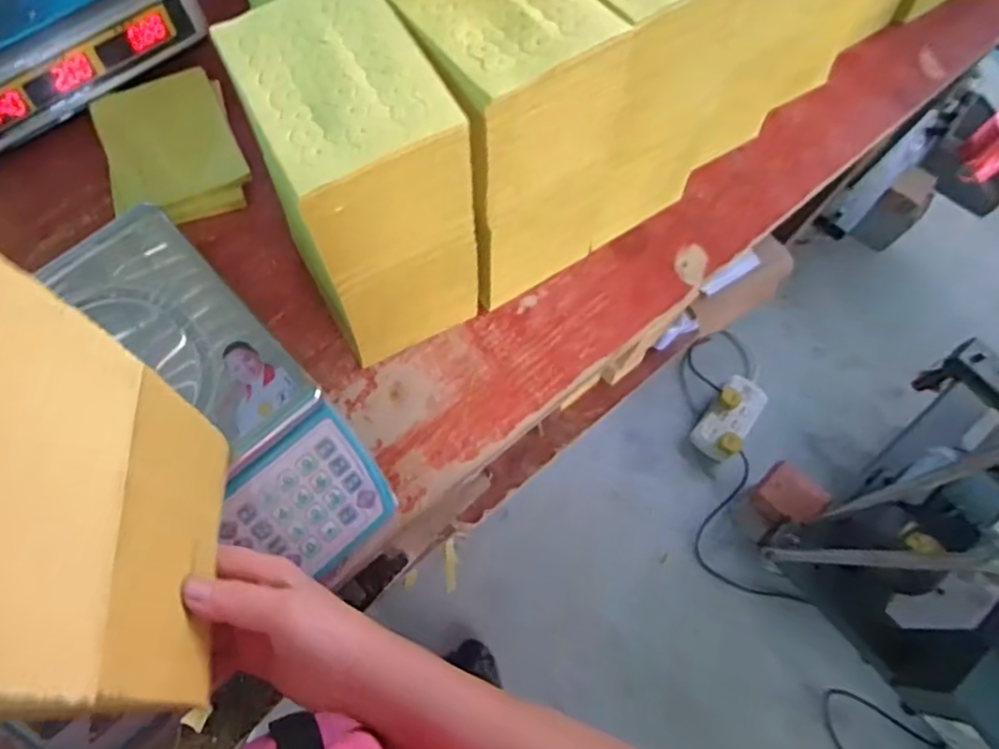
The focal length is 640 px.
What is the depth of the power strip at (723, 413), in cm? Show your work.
Opposite edges: (754, 383), (704, 455)
True size ~ 20.2 cm
Size in pixels = sqrt((754 - 704)**2 + (455 - 383)**2) = 88 px
Distance from the camera = focal length * true size / size in pixels = 640 * 20.2 / 88 = 146.9 cm
